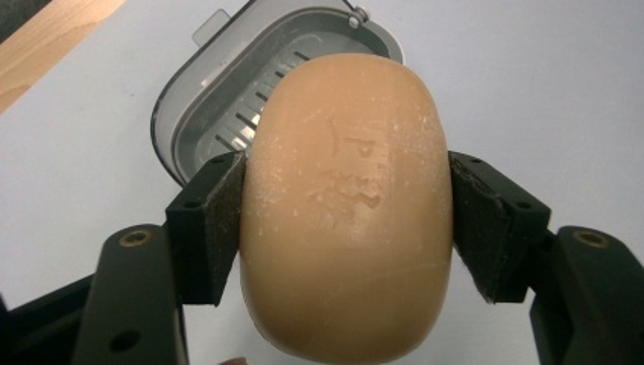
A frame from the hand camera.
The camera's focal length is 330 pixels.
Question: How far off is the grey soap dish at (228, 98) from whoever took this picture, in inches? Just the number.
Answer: 7.1

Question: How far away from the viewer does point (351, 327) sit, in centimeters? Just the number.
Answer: 7.5

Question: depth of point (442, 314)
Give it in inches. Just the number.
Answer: 7.4

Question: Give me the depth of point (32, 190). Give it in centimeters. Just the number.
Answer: 19.9

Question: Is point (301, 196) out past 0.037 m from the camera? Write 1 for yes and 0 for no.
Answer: 1

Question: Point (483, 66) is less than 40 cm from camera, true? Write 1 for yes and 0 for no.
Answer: 1

